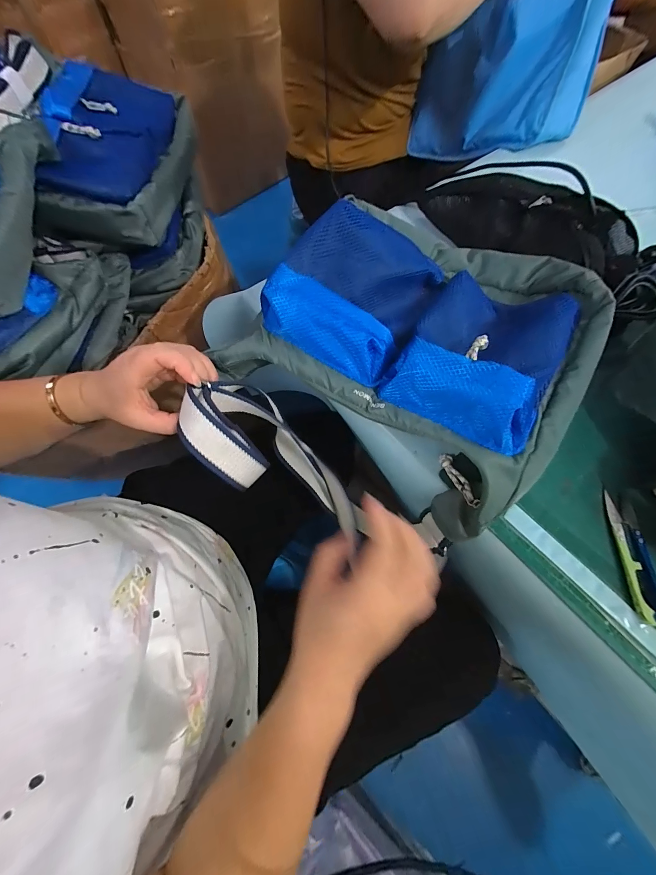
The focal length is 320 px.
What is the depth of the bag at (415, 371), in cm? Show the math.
Edges: (294, 245), (561, 443)
Actual size ≈ 34.9 cm
Apparent size = √((561 - 294)² + (443 - 245)²) = 332 px
Depth = focal length · actual size / apparent size = 320 · 34.9 / 332 = 33.6 cm
